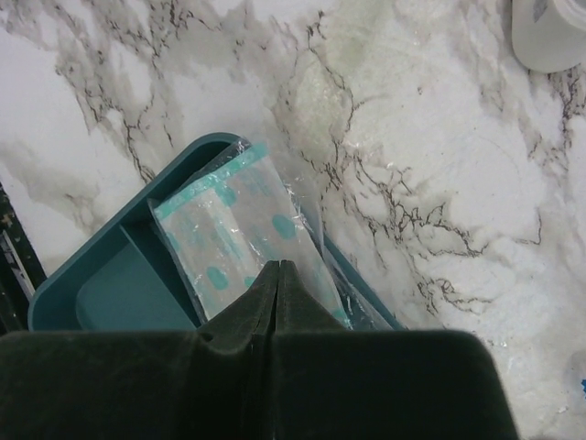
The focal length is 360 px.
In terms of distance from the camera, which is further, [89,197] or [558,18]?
[89,197]

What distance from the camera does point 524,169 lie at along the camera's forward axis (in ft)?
0.56

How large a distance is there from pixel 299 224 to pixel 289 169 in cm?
4.6

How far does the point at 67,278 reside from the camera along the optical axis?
0.20 metres

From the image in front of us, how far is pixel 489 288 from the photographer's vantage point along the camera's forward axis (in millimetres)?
174

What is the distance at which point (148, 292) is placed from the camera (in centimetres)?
20.5

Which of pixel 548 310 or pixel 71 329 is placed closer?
pixel 548 310

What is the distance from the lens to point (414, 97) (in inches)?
7.10

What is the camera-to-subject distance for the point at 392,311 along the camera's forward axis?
0.18 meters

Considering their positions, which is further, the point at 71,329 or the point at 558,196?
the point at 71,329

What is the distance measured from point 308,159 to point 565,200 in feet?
0.41

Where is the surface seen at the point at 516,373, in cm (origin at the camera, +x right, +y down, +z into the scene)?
(10.7, 7.3, 17.2)

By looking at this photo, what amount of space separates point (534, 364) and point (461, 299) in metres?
0.04

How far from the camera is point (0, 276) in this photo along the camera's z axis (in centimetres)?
23.3

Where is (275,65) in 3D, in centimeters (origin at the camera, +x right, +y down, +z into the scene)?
(-1.1, -8.4, 19.4)

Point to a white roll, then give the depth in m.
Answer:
[548,32], 0.137 m

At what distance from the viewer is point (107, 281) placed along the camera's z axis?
0.690ft

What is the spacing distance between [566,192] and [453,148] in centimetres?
5.5
